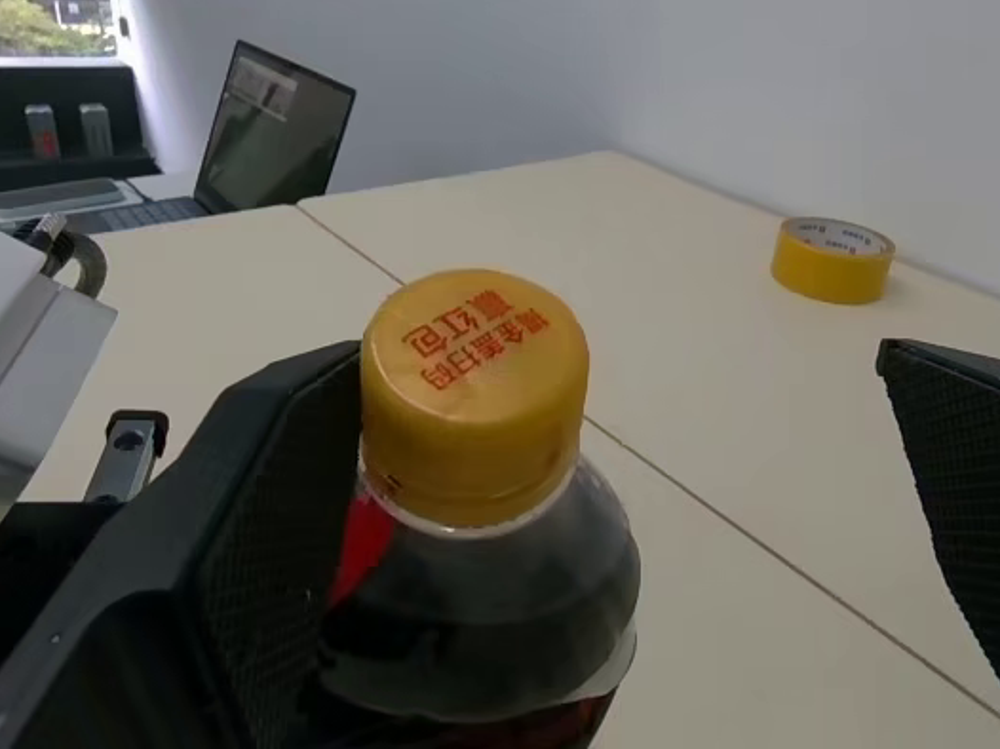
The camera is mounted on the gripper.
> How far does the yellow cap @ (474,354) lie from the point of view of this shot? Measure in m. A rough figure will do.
Its depth is about 0.09m.
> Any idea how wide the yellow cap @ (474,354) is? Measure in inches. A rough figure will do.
1in or so.
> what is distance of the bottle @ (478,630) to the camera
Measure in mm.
90mm or so.
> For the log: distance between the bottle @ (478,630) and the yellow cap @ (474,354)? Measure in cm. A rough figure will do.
About 3cm, straight-line.
